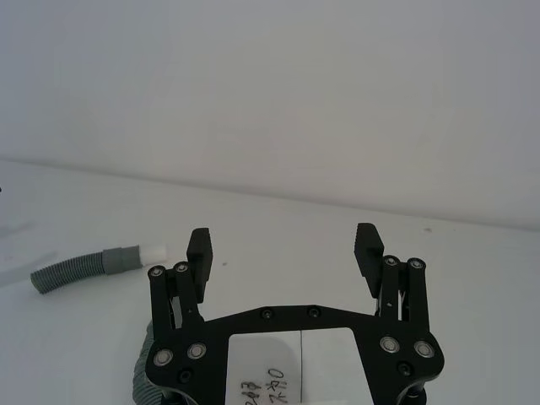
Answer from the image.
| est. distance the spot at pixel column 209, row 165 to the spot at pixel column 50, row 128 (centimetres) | 28.4 |
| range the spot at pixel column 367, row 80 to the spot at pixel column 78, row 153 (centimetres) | 48.9 |
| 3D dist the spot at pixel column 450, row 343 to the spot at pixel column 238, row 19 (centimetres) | 43.1 |
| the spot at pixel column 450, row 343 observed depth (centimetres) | 31.0 |
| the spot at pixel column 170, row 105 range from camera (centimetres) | 50.1 |
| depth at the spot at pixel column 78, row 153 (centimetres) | 57.5 |
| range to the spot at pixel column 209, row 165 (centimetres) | 53.7 |
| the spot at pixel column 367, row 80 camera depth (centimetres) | 41.1 |
